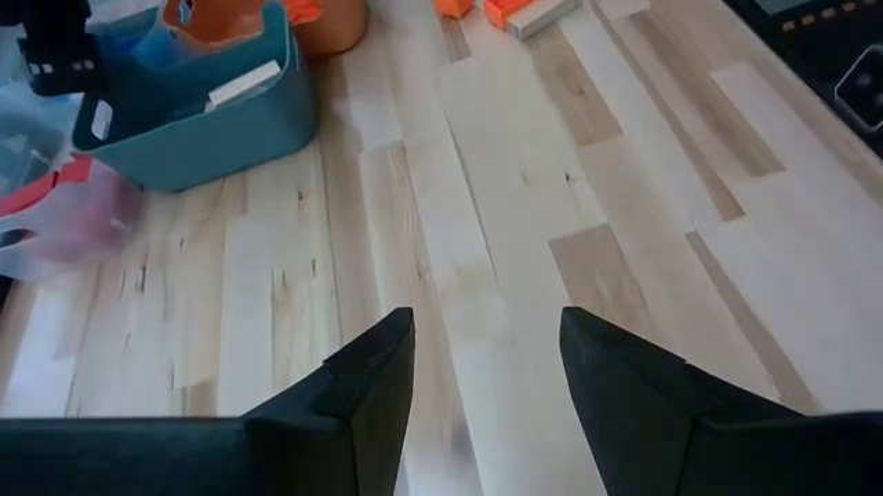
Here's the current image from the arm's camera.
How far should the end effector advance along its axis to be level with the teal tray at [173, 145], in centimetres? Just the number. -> 29.1
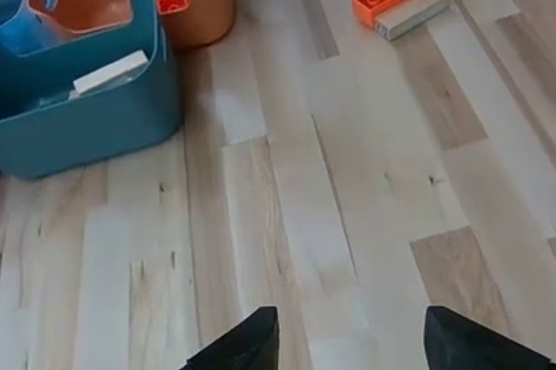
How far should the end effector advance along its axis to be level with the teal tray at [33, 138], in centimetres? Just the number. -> 29.5
